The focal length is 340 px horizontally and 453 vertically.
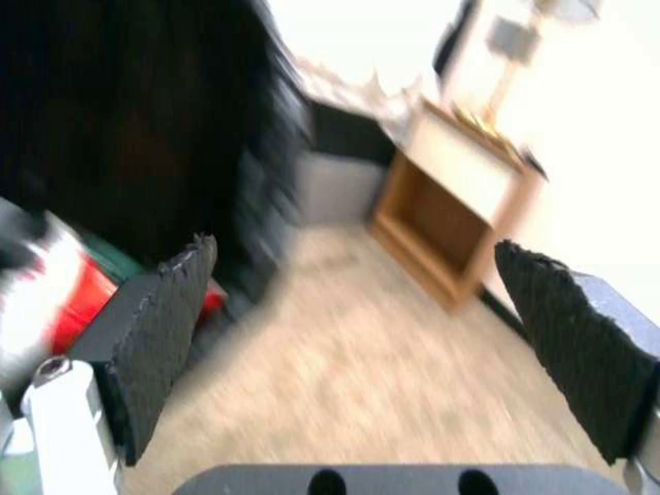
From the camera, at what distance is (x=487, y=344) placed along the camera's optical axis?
44.52 inches

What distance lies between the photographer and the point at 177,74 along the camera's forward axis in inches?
9.25

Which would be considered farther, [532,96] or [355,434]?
[532,96]

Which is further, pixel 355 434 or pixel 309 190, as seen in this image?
pixel 309 190

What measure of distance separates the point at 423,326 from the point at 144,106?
3.004 feet

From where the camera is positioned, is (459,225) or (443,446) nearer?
(443,446)

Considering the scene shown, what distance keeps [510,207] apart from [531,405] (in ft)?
1.48

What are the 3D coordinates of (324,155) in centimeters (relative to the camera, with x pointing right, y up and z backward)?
(-1.7, 21.6, -104.0)

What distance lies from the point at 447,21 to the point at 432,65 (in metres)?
0.13

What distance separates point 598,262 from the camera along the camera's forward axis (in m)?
1.14

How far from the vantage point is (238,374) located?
0.60m

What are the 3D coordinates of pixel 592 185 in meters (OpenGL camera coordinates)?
(0.900, 0.162, -1.133)

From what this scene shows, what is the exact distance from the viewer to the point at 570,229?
1180 mm

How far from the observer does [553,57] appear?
118.3 cm

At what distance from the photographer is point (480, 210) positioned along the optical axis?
1.07 m

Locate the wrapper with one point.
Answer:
(65, 310)

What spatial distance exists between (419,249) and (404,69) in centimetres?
51.5

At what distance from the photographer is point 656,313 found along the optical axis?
1056 millimetres
